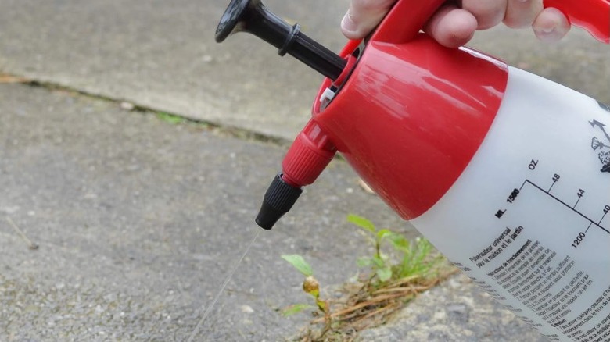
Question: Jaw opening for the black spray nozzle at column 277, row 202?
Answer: 0.017 m

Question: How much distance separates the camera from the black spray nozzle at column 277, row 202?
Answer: 0.710 m

